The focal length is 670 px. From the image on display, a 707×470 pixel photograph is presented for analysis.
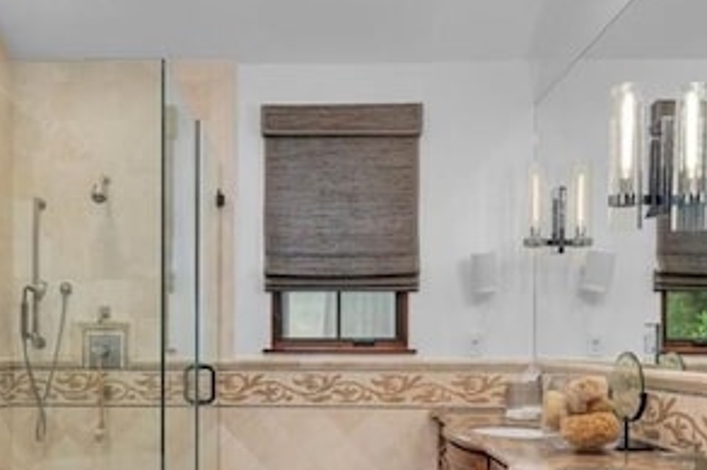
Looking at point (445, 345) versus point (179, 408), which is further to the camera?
point (445, 345)

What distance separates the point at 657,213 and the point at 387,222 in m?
1.40

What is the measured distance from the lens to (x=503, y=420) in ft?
10.4

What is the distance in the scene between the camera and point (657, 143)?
2.48 meters

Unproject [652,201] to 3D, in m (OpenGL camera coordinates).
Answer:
(1.02, 0.09, -2.48)

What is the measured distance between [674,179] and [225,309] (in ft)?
6.89

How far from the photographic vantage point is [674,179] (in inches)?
93.4

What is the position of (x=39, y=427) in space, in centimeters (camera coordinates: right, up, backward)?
(-127, -77, -251)

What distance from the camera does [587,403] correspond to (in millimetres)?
2201

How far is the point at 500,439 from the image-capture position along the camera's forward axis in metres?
2.55

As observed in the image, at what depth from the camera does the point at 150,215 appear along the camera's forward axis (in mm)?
2615

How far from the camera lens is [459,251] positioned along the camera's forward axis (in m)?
3.59

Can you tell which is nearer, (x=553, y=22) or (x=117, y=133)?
(x=117, y=133)

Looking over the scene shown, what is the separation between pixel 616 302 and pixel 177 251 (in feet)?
5.84

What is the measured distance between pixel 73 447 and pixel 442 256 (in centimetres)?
204

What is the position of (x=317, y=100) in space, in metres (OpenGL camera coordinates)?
(-0.21, 0.67, -3.66)

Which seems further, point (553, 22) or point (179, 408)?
point (553, 22)

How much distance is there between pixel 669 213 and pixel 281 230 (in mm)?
1807

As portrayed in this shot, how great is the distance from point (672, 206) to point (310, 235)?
5.60ft

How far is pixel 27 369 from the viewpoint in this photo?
101 inches

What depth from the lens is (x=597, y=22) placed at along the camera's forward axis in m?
3.09
